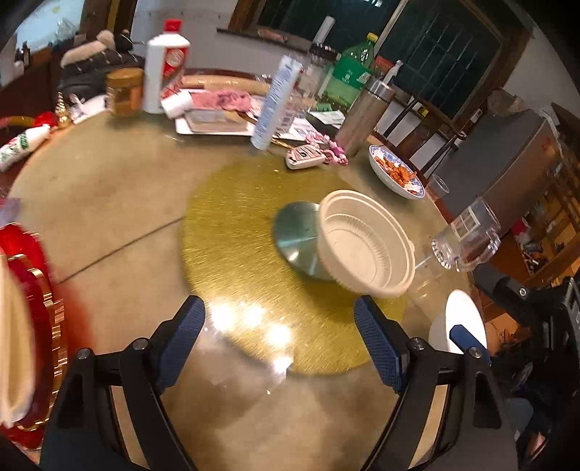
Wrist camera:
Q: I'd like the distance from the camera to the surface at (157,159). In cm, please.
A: 29.7 cm
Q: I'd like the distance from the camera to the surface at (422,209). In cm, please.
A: 51.1 cm
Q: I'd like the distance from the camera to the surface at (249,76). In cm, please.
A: 66.6 cm
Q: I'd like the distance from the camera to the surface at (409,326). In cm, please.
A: 28.6 cm
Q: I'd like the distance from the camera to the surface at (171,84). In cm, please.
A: 29.4 cm
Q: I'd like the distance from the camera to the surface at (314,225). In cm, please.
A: 29.4 cm
